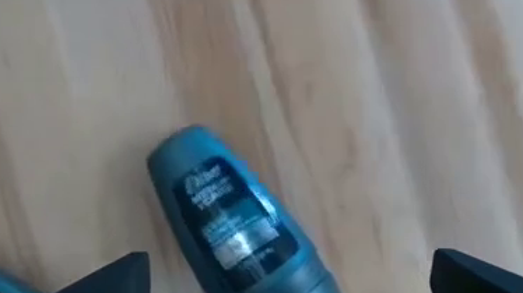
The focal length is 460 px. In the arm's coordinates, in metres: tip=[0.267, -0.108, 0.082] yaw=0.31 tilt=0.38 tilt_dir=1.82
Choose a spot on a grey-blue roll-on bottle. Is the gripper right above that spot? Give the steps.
Grey-blue roll-on bottle: at (248, 257)
Where the gripper would land: (283, 244)
Error right in the image: about -0.012 m
Error up in the image: about -0.005 m
Image right, in the arm's axes = (cos(yaw), sin(yaw)) = (cos(0.31), sin(0.31)) = (0.952, 0.305)
Image up, in the arm's axes = (-sin(yaw), cos(yaw)) = (-0.305, 0.952)
Move = error right * image right + error up * image up = -0.012 * (0.952, 0.305) + (-0.005) * (-0.305, 0.952) = (-0.010, -0.008) m
Target = tip + move = (0.267, -0.108) + (-0.010, -0.008) = (0.257, -0.116) m
Length of the move = sqrt((-0.010)^2 + (-0.008)^2) = 0.013 m
Lined up (within 0.02 m)? 0.013 < 0.02, so yes
